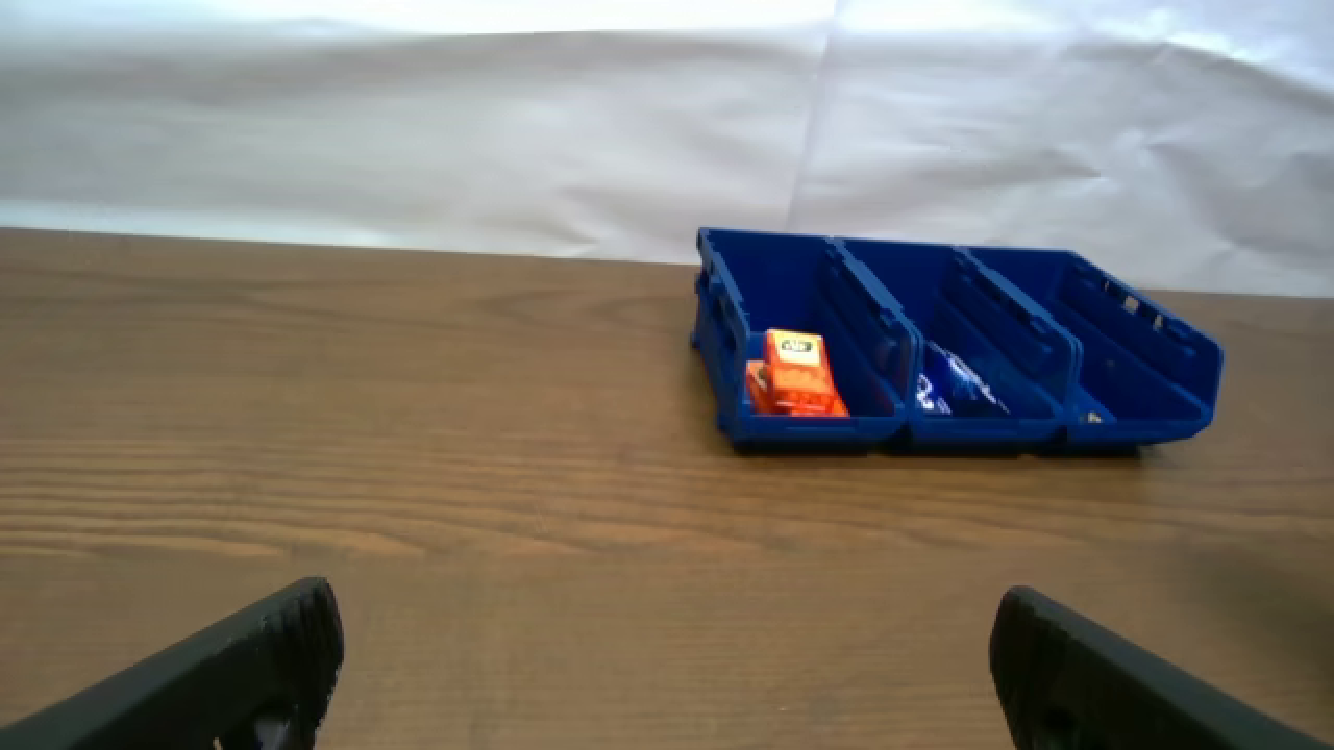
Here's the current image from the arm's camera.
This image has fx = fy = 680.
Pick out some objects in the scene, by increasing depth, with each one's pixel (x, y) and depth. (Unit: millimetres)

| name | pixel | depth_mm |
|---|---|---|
| orange snack package | [801, 380] | 392 |
| blue plastic bin | [1028, 361] | 418 |
| blue snack package | [945, 384] | 431 |
| blue plastic bin | [1145, 376] | 438 |
| blue plastic bin | [747, 284] | 497 |

